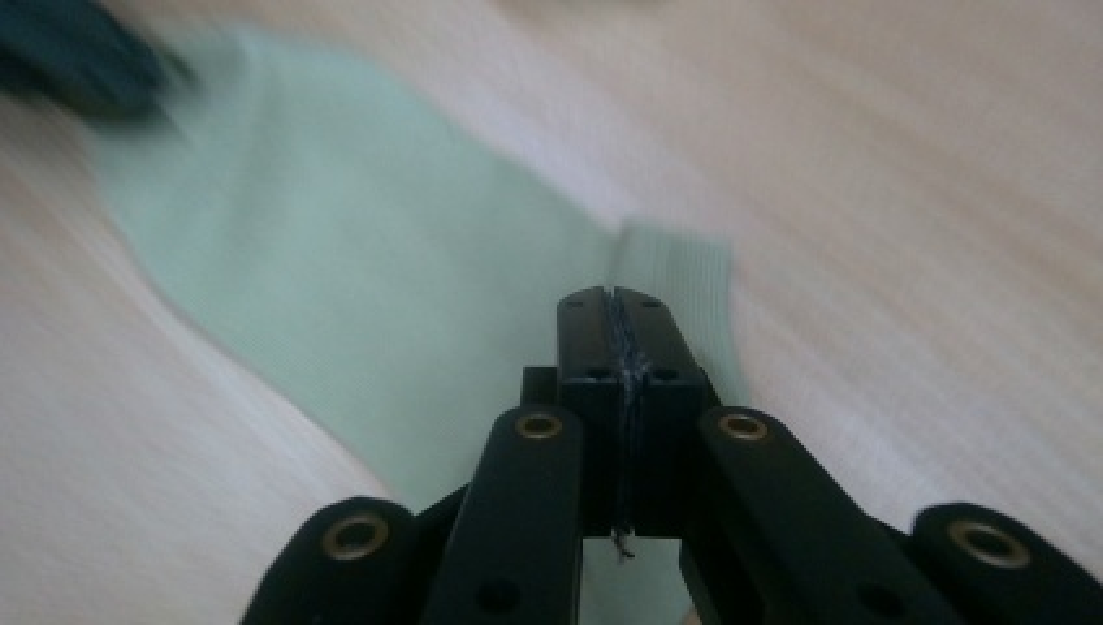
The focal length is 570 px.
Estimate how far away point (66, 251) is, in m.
0.140
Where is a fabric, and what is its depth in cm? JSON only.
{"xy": [365, 253], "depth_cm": 14.2}
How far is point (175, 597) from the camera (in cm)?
11.8
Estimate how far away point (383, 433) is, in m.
0.129
